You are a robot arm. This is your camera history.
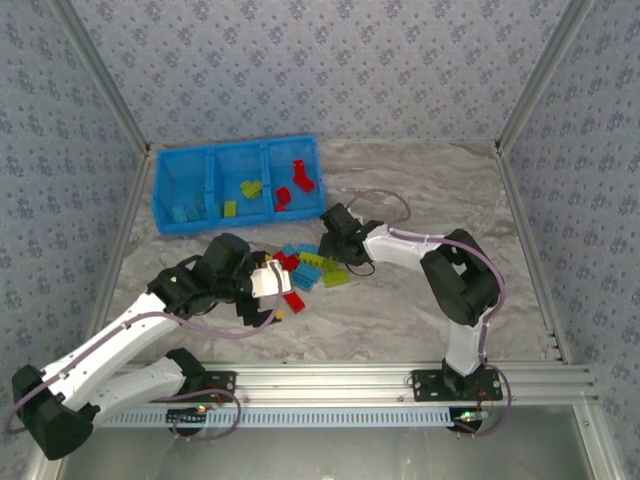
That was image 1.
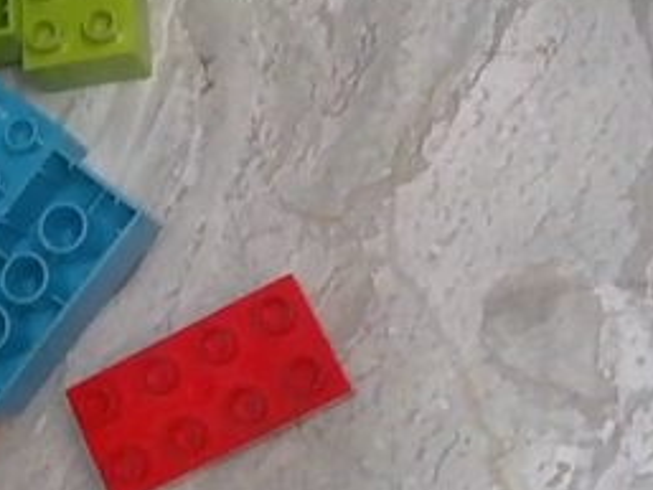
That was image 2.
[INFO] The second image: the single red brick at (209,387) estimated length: 2.5 inches.
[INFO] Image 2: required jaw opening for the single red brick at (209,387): 1.2 inches.
